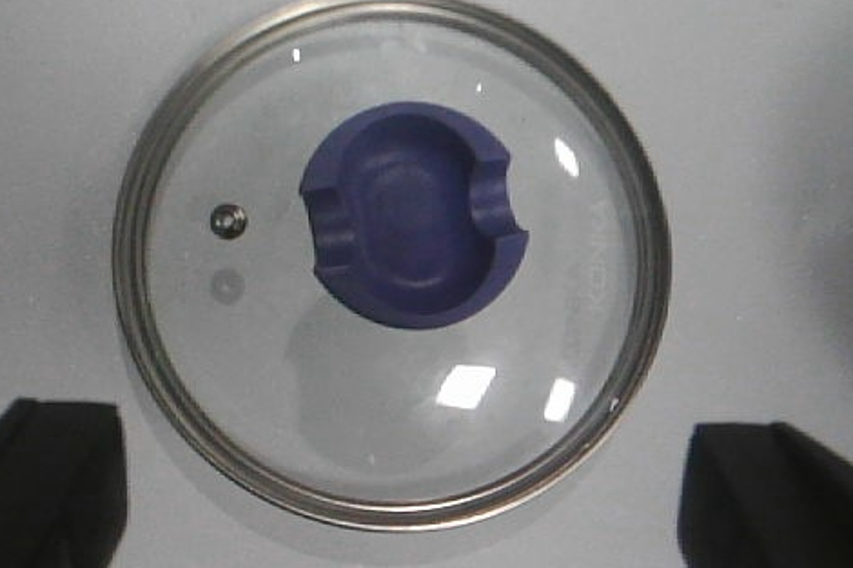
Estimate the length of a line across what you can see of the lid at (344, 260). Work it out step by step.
True size: about 17.2 cm
Edge pixels: (115, 260), (668, 260)
Apparent size = 668 - 115 = 553 px
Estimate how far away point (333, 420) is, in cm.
27.3
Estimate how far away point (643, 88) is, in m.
0.304
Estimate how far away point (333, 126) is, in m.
0.290
